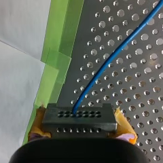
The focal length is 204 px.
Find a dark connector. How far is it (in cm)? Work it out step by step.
Position in the image: (79, 117)
Edge pixels: (41, 120), (115, 120)
Size in pixels = 115 - 41 = 74 px
Actual size ≈ 4.3 cm
Depth = focal length · actual size / size in pixels = 204 · 4.3 / 74 = 11.9 cm
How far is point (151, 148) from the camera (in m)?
0.310
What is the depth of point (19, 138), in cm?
40.9
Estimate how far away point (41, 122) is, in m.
0.123
